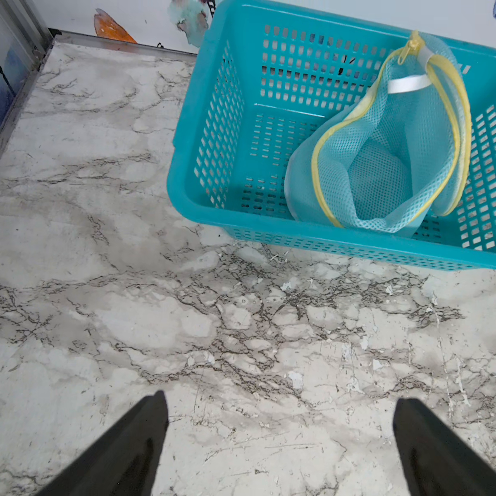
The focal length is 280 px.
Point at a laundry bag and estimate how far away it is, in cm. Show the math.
Pixel: (379, 169)
Endpoints: (347, 108), (452, 212)
Apparent span = √((452 - 347)² + (212 - 108)²) = 148 px
Real span ≈ 16.9 cm
Depth = focal length · real span / apparent span = 280 · 16.9 / 148 = 32.0 cm
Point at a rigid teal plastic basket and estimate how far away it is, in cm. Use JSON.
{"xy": [288, 63], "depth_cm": 34.6}
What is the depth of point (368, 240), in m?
0.218
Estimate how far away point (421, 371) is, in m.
0.293
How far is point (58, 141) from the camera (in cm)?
33.8
